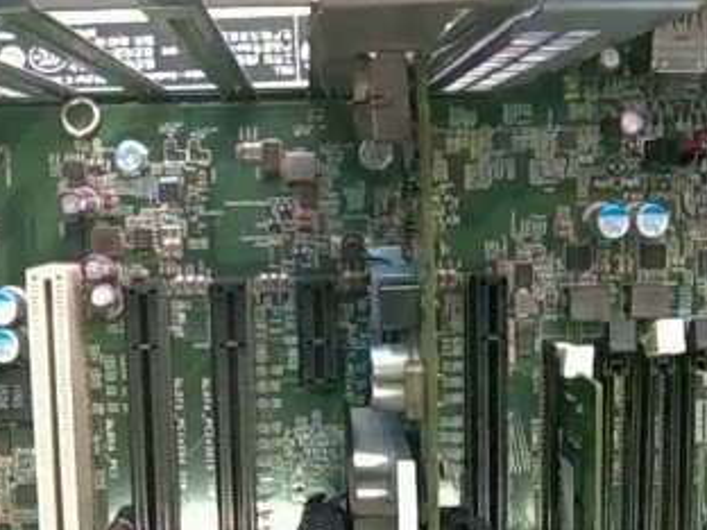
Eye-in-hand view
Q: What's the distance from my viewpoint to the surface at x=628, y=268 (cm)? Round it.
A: 22 cm
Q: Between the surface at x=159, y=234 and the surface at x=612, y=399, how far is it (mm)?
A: 118 mm
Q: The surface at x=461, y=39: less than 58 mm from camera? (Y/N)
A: N
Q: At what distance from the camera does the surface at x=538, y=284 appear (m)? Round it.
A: 0.22 m
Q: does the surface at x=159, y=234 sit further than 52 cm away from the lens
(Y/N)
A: N
